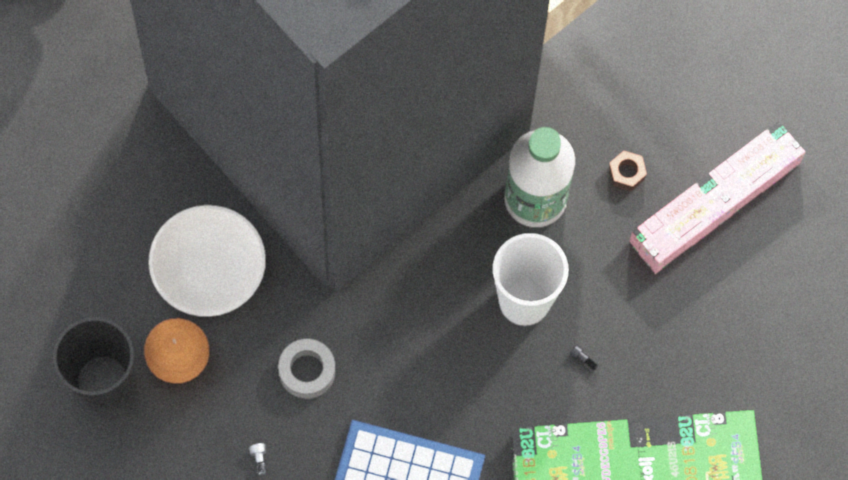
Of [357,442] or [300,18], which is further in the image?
[357,442]

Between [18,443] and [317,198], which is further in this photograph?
[18,443]

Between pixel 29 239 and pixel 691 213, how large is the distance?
64.1cm

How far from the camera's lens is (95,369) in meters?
2.58

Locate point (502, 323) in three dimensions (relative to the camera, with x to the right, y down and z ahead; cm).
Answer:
(7.6, 8.0, 260.6)

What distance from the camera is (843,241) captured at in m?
2.64

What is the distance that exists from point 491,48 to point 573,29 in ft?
1.25

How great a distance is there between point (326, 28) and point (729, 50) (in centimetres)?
73.8

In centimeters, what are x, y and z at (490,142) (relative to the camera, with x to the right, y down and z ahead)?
(6.4, -9.3, 258.4)

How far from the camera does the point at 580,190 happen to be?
2.65 meters

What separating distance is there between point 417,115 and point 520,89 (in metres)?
0.20

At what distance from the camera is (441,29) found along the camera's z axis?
86.11 inches

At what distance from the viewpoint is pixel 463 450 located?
2553 millimetres

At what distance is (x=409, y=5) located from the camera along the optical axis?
2080 millimetres

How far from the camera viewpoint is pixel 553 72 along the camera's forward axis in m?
2.69

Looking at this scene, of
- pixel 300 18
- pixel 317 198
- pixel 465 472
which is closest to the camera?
pixel 300 18

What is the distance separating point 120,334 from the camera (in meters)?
2.51
